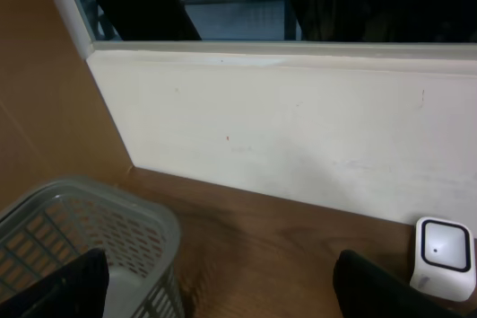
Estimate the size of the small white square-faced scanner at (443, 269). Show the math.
Actual size: about 13.8 cm
Edges: (441, 297), (449, 220)
Apparent size = sqrt((449 - 441)^2 + (297 - 220)^2) = 77 px
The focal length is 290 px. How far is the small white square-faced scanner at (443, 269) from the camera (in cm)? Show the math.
Distance = focal length * actual size / apparent size = 290 * 13.8 / 77 = 52.0 cm
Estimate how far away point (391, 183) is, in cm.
59.7
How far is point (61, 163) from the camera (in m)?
0.698
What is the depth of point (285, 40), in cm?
55.1
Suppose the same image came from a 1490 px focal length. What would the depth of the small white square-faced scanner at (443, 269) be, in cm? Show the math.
Distance = focal length * actual size / apparent size = 1490 * 13.8 / 77 = 267.0 cm
